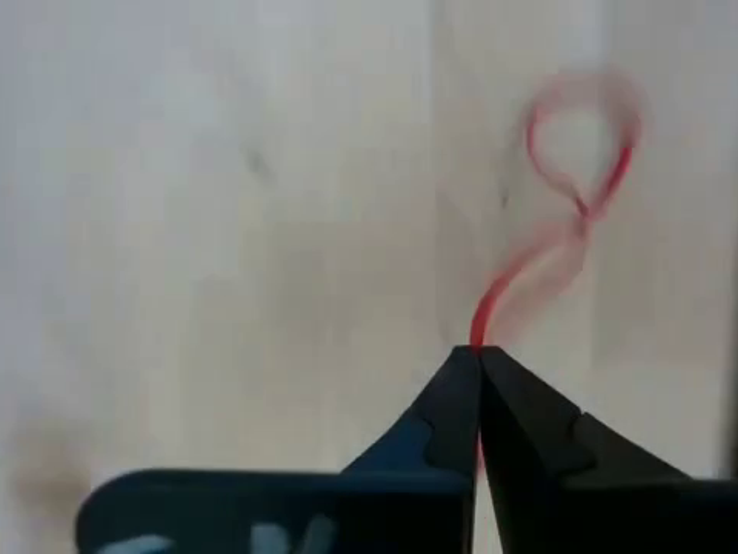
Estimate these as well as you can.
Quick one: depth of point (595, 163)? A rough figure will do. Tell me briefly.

The estimated depth of point (595, 163) from the camera is 13 centimeters.

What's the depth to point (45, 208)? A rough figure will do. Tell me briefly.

The range from the camera to point (45, 208) is 14 centimeters.

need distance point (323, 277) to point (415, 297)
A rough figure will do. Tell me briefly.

Measured point to point, point (323, 277) and point (415, 297) are 3 centimeters apart.

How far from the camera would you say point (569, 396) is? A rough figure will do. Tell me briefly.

Relative to the camera, point (569, 396) sits at a depth of 14 centimeters.

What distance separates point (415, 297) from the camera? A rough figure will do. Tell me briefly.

The estimated depth of point (415, 297) from the camera is 14 centimeters.

